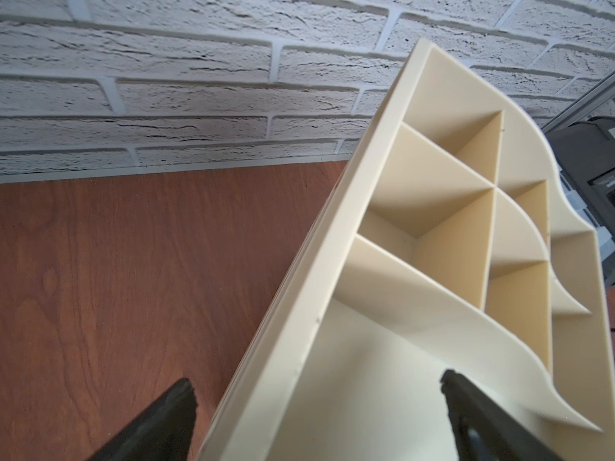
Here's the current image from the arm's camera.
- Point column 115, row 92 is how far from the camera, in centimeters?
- 28.9 cm
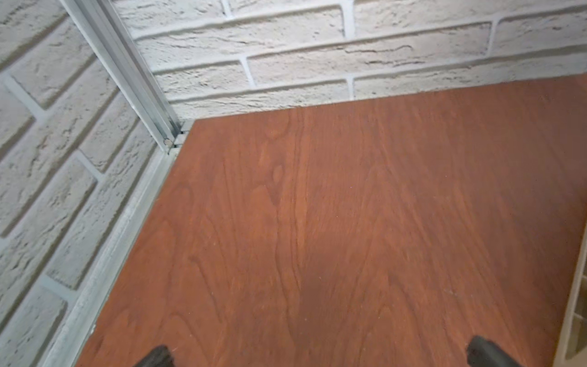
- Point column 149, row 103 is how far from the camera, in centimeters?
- 46.6 cm
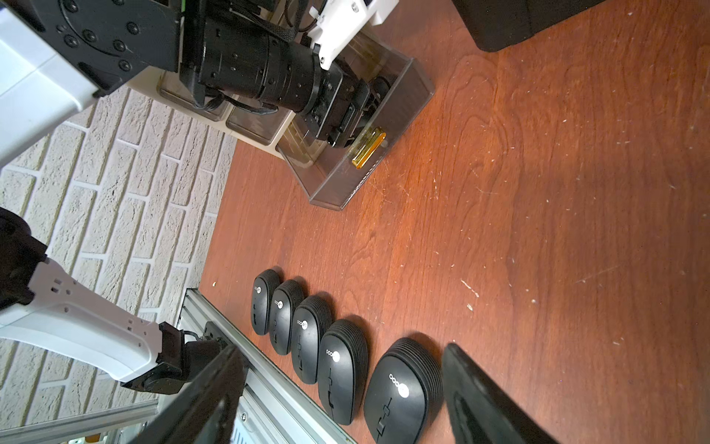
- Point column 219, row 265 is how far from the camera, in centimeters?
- 59.4 cm
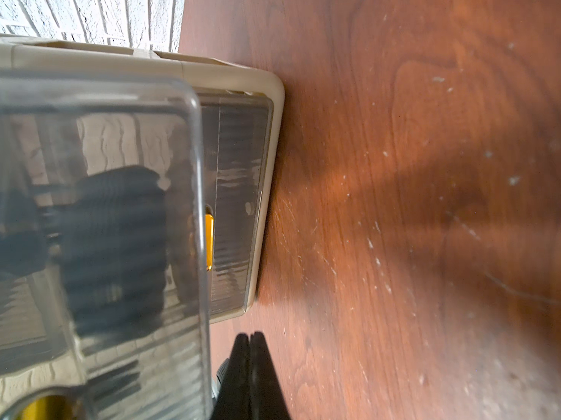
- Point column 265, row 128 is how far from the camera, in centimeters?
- 15.7 cm
